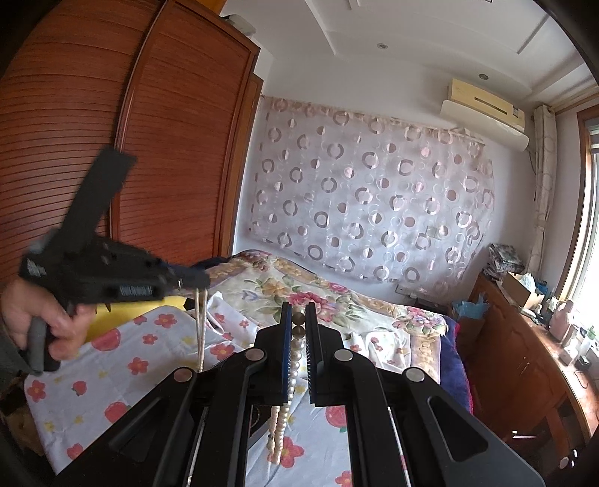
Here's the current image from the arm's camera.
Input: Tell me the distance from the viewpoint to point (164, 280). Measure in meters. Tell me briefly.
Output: The z-distance from the camera to point (164, 280) is 0.156 m.
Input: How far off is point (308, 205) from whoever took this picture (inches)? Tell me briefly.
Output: Point (308, 205) lies at roughly 83.5 in from the camera.
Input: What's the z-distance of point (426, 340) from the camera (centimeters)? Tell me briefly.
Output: Point (426, 340) lies at roughly 98.3 cm from the camera.
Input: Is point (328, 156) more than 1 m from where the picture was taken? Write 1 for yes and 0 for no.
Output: 1
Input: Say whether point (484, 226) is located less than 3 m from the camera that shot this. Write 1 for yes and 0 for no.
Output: 1
